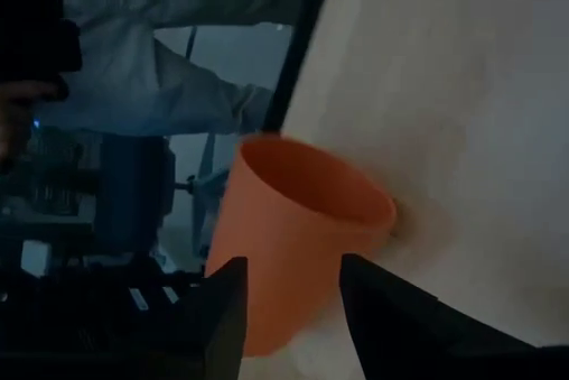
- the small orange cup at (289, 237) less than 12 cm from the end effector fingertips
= yes
